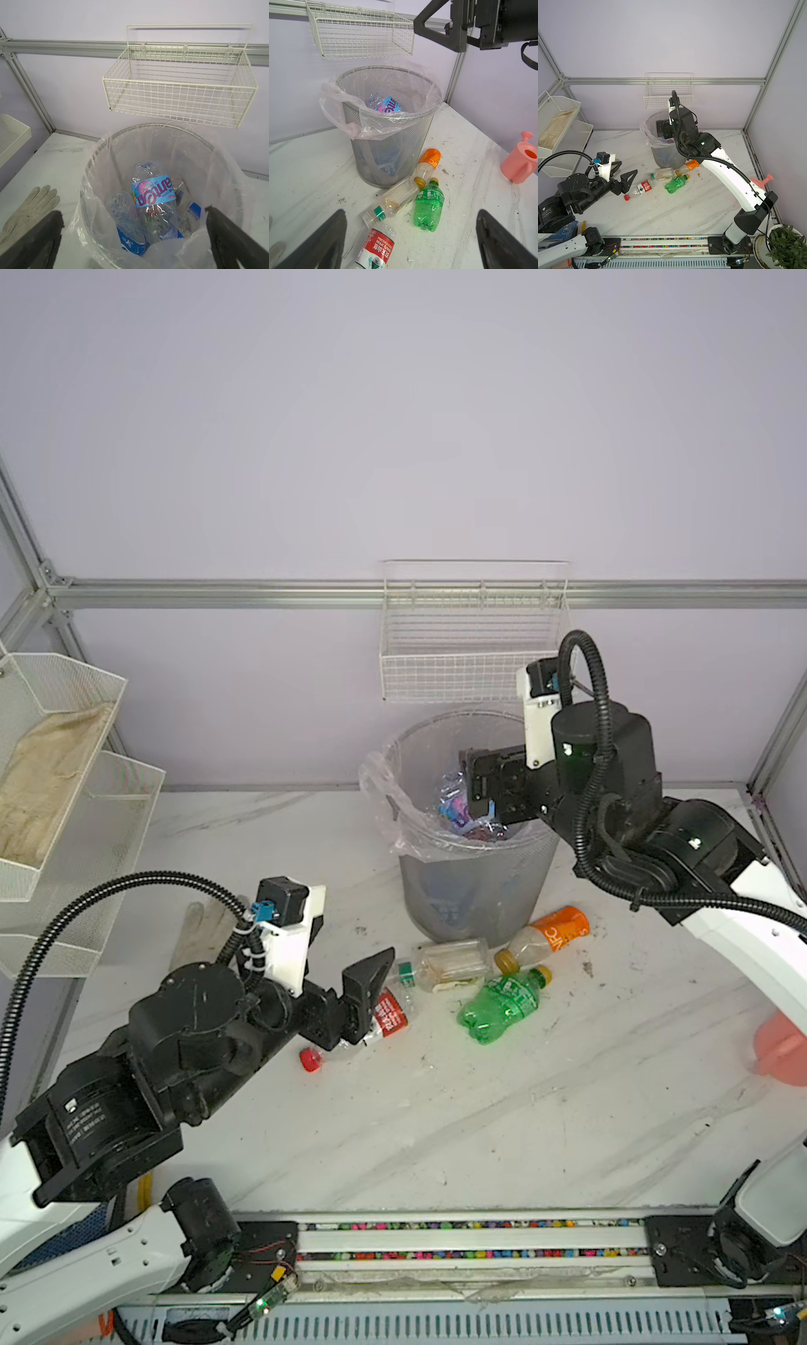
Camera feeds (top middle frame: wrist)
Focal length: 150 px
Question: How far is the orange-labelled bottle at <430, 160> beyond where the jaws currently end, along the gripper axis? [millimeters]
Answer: Close to 364 mm.

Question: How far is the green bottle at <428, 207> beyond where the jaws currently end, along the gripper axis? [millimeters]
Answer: Close to 223 mm.

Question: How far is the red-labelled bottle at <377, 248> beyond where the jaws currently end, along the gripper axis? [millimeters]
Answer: Close to 125 mm.

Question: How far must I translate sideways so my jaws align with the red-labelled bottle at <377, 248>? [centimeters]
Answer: Roughly 7 cm to the left for the red-labelled bottle at <377, 248>.

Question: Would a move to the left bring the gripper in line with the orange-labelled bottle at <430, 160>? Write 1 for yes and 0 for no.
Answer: 0

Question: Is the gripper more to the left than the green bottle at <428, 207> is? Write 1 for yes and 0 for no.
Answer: 1

